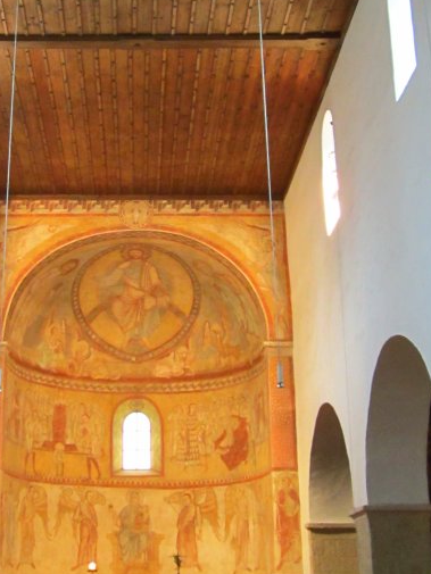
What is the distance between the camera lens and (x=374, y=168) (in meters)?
12.1

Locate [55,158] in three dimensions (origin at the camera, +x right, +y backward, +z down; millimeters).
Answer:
(-2795, -17717, -2241)

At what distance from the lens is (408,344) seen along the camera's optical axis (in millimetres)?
11461

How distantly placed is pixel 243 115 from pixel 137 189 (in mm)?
3412

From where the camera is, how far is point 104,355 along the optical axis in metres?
21.4

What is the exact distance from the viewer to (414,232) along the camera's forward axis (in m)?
10.5

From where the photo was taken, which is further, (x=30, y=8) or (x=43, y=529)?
(x=43, y=529)

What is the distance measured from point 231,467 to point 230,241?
15.4 ft

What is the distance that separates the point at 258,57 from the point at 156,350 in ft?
27.5

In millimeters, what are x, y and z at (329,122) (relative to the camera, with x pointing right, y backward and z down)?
(1658, -15079, -2412)

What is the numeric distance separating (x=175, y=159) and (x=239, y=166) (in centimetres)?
117

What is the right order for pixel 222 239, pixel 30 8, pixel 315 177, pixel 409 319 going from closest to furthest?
pixel 409 319, pixel 30 8, pixel 315 177, pixel 222 239

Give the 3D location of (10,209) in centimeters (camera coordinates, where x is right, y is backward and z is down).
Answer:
(-382, -1893, -144)

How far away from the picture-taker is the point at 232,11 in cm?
1361

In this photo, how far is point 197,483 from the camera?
68.9 ft

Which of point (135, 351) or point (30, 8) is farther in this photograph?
point (135, 351)

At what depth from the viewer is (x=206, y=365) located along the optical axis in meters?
21.3

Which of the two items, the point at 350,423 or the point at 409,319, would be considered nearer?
the point at 409,319

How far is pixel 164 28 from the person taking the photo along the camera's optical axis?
45.7 ft

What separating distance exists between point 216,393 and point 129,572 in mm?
3902

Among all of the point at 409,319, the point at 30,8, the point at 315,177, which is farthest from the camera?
the point at 315,177

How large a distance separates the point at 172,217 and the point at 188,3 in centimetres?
633

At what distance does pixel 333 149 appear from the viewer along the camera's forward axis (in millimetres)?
14755
